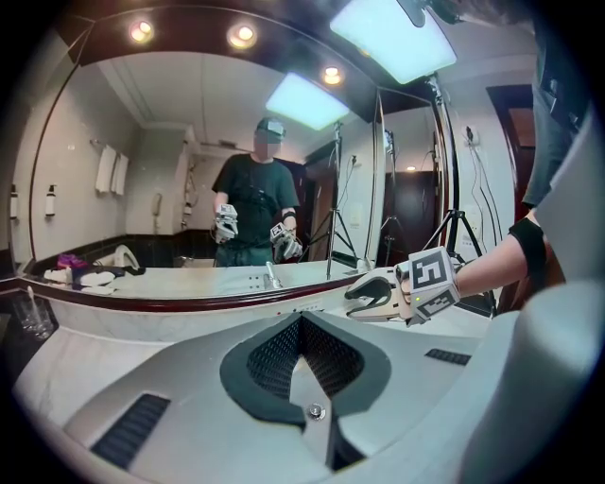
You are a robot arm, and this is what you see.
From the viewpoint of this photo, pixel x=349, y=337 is 6.8 cm away.
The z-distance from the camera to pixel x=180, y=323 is 25.2 cm.
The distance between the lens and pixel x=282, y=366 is 7.5 cm.
